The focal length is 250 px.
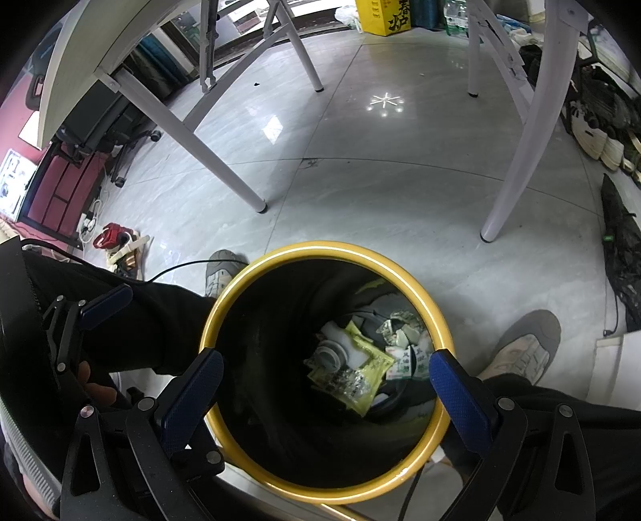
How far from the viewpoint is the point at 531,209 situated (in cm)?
36.2

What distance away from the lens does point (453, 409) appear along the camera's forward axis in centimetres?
7.9

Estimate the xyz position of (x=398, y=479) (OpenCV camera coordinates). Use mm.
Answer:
(53, 149, 133)

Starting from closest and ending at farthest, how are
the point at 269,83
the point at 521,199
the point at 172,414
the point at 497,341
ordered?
the point at 172,414 → the point at 497,341 → the point at 521,199 → the point at 269,83

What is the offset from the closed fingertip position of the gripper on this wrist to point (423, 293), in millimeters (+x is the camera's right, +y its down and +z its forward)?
(69, -25, 41)

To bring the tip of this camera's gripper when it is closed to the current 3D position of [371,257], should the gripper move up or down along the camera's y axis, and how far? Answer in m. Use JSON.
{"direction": "up", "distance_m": 0.053}

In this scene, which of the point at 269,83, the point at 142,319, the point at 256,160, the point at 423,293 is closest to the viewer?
the point at 423,293

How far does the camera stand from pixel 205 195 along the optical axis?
66.6 centimetres

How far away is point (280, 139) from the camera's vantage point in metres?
0.627

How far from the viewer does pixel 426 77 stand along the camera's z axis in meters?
0.544

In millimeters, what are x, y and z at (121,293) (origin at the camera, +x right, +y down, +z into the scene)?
(-165, 11, 146)

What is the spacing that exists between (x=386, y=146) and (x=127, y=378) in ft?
3.522

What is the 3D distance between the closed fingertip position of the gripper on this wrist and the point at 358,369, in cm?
26.7

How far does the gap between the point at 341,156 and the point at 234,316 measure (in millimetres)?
459

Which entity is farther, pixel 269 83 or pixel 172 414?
pixel 269 83

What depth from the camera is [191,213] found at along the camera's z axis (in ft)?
2.188

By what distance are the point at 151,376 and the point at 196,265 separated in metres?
0.381

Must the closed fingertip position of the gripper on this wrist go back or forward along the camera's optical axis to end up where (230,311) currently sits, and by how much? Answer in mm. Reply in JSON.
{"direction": "forward", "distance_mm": 108}

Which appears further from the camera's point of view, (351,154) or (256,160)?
(256,160)

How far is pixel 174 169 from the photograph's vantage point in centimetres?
81.1

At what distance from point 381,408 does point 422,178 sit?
1.454 ft

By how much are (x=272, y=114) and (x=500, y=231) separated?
760 millimetres

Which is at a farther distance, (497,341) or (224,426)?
(497,341)

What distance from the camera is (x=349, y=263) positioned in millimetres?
219

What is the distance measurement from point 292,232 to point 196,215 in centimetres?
36.1

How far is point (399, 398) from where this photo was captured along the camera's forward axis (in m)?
0.352

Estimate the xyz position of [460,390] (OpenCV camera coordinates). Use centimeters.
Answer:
(5.1, 4.3, 7.8)
